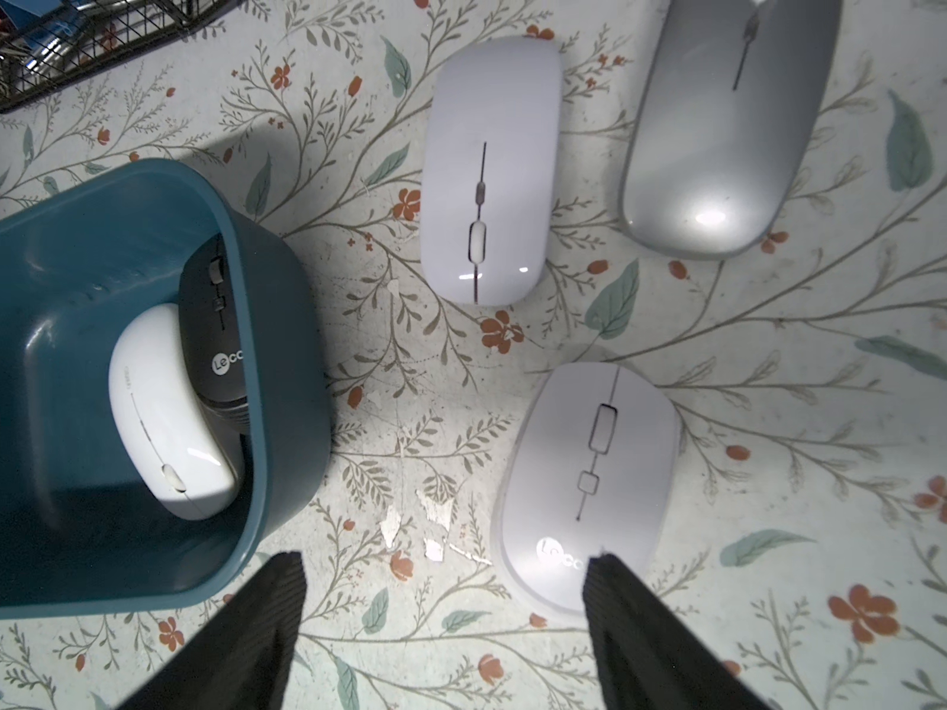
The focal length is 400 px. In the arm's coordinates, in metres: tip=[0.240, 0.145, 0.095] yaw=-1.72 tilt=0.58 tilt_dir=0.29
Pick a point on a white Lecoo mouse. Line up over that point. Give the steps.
White Lecoo mouse: pixel (585, 480)
Going straight down, the gripper lands at: (497, 494)
Error right in the picture ≈ 0.033 m
Error up in the picture ≈ 0.009 m
Picture right, in the arm's axes = (cos(yaw), sin(yaw)) = (cos(-1.72), sin(-1.72)) = (-0.149, -0.989)
Picture up, in the arm's axes = (-sin(yaw), cos(yaw)) = (0.989, -0.149)
Move = error right × picture right + error up × picture up = 0.033 × (-0.149, -0.989) + 0.009 × (0.989, -0.149) = (0.004, -0.034) m
Goal = tip + move = (0.240, 0.145) + (0.004, -0.034) = (0.244, 0.111) m
Distance to move = √(0.004² + (-0.034)²) = 0.034 m
Lined up before moving (within 0.02 m)? 0.034 ≥ 0.02, so no
